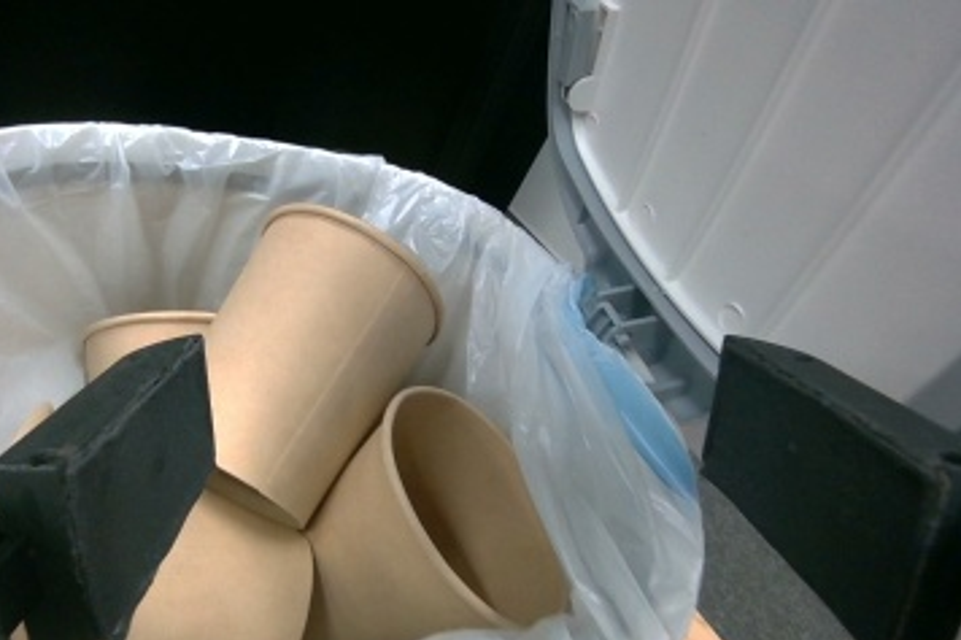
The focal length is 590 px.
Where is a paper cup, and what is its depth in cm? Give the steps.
Location: (327, 317)
Edges: (227, 495), (379, 230)
Size in the image = √((379 − 227)² + (495 − 230)²) = 305 px
Physical size ≈ 8.8 cm
Distance from the camera = focal length × physical size / size in the image = 590 × 8.8 / 305 = 17.0 cm
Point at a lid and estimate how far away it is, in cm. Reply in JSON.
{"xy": [765, 128], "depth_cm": 14.1}
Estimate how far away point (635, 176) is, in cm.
18.8
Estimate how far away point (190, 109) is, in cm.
128.0
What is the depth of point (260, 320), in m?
0.168
